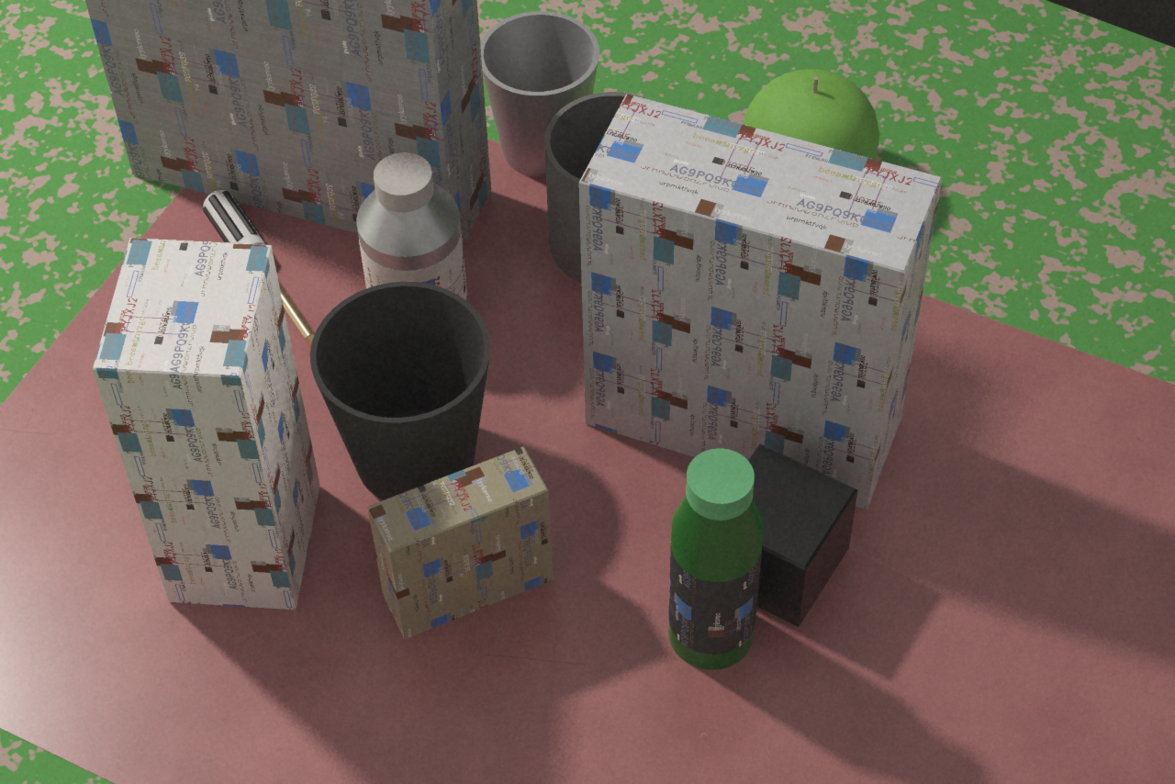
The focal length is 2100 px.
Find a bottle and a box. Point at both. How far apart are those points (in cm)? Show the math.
Bottle: pixel (410, 228), depth ≈ 108.4 cm
Box: pixel (750, 290), depth ≈ 98.1 cm
Gap in the image plane ≈ 17.1 cm
Depth gap = 108.4 − 98.1 = 10.3 cm
Straight-line distance = √(gap in the image plane² + depth gap²) = √(17.1² + 10.3²) = 20.0 cm
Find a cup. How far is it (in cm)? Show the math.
Pixel: (402, 375)
Edges: (329, 411), (489, 350)
Size in the image = √((489 − 329)² + (411 − 350)²) = 171 px
Actual size ≈ 8.5 cm
Distance from the camera = focal length × actual size ÷ size in the image = 2100 × 8.5 ÷ 171 = 104.4 cm
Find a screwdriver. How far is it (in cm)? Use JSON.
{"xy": [246, 232], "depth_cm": 117.9}
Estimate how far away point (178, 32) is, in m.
1.12
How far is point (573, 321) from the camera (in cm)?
116.0
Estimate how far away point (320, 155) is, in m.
1.16
